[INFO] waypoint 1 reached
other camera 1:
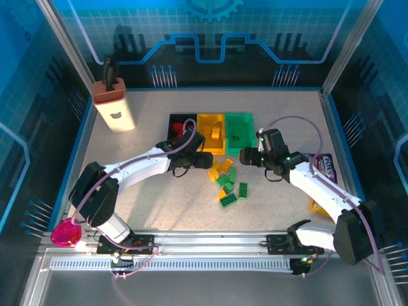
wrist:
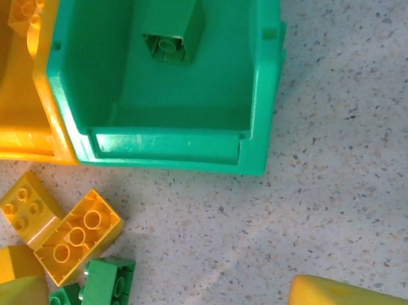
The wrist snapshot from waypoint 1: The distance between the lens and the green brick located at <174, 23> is 0.20 m.
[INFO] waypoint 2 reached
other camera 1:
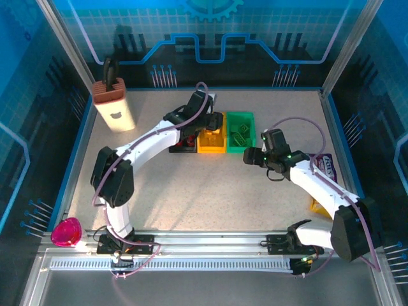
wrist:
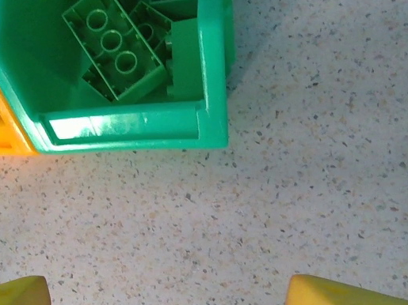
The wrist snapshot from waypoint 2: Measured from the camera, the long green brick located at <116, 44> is 0.18 m away.
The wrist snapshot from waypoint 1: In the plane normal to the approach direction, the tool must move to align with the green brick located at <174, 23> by 0.01 m right and 0.07 m up.
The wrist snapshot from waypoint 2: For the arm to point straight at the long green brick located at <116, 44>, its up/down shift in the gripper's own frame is 0.06 m up.
